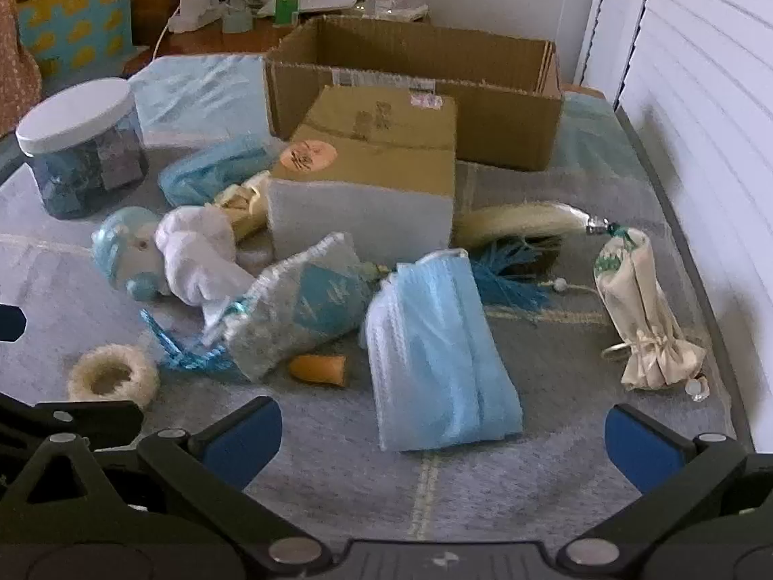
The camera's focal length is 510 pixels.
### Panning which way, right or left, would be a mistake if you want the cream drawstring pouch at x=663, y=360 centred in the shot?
Left

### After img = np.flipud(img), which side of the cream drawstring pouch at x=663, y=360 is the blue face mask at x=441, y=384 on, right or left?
Left

